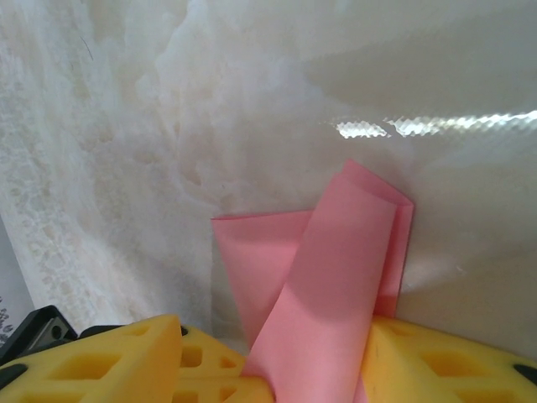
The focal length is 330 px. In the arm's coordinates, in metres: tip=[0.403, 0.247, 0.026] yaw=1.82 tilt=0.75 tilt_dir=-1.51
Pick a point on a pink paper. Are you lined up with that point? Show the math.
Pink paper: pixel (310, 273)
Going straight down, the gripper lands at: (271, 329)
Offset right in the image ≈ 0.011 m
Offset up in the image ≈ 0.021 m
Image right, in the arm's axes = (cos(yaw), sin(yaw)) = (cos(1.82), sin(1.82)) = (-0.247, 0.969)
Image up, in the arm's axes = (-sin(yaw), cos(yaw)) = (-0.969, -0.247)
Move = offset right · image right + offset up · image up = 0.011 · (-0.247, 0.969) + 0.021 · (-0.969, -0.247) = (-0.023, 0.005) m
Target = tip + move = (0.403, 0.247) + (-0.023, 0.005) = (0.380, 0.252) m
Length of the move = √((-0.023)² + 0.005²) = 0.024 m
Lined up (within 0.02 m)? 0.024 ≥ 0.02, so no
